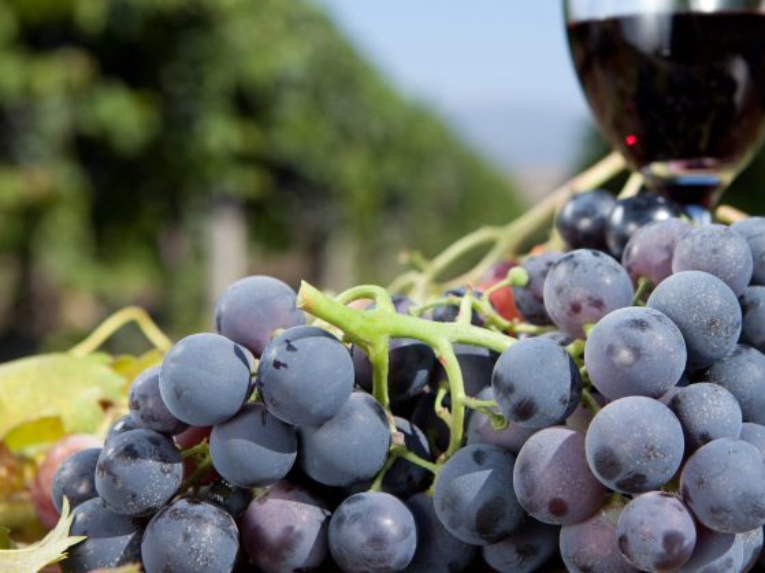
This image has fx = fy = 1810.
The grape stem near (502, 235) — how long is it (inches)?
2.9 in.
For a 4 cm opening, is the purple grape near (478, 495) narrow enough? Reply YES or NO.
YES.
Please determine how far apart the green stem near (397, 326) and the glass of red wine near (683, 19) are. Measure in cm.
16.5 cm.
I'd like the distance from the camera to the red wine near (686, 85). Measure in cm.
50.5 cm.
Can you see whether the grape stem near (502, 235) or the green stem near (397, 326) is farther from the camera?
The grape stem.
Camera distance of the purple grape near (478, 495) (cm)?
37.7 cm.
